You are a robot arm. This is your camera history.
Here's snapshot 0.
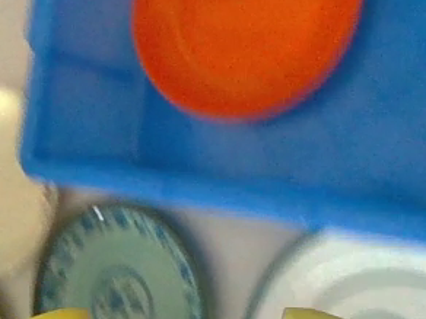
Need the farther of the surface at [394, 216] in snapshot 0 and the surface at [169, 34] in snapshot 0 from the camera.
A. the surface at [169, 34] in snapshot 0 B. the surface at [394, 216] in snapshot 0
A
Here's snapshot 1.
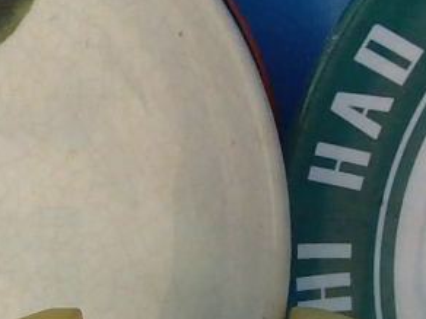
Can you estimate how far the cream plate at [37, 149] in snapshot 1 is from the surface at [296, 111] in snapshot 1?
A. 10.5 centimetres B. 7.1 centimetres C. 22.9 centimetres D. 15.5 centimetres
B
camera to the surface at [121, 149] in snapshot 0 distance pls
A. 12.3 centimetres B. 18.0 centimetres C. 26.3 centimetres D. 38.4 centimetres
D
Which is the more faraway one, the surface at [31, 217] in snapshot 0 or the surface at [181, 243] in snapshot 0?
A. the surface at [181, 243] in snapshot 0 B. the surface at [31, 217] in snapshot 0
B
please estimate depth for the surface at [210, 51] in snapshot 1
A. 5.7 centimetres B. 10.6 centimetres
B
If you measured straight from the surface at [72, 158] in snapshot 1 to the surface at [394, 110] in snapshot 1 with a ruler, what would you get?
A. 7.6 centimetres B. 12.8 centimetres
A
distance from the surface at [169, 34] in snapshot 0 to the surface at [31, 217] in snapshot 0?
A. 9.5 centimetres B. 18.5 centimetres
B
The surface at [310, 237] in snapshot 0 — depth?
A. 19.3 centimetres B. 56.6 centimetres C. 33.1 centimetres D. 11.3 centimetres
C
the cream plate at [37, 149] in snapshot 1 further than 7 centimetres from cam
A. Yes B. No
A
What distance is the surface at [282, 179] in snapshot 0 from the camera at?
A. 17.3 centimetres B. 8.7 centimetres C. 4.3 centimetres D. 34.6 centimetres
D
